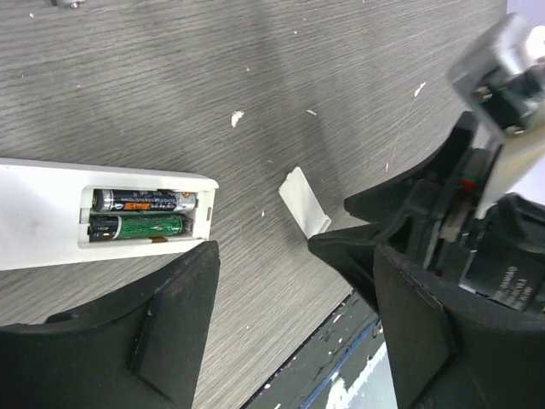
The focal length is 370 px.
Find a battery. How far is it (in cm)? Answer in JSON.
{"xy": [140, 226], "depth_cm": 15.3}
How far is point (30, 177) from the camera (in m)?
0.12
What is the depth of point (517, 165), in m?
0.15
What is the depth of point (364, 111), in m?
0.30
